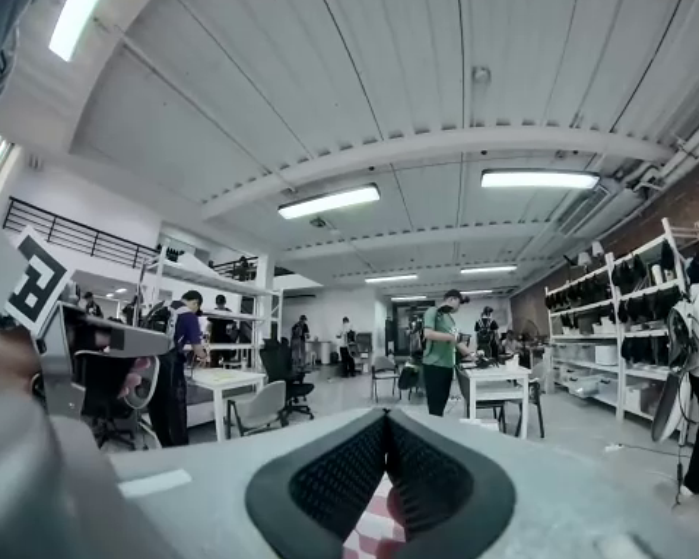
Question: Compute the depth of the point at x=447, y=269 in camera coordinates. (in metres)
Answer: 4.394m.

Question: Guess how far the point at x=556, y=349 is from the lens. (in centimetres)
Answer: 267.5cm.

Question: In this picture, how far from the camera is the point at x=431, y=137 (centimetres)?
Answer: 164.9cm.

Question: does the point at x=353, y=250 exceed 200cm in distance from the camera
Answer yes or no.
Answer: Yes.

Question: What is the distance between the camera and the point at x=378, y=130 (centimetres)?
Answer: 173.9cm.

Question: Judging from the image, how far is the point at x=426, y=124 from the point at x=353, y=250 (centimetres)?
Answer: 249.6cm.

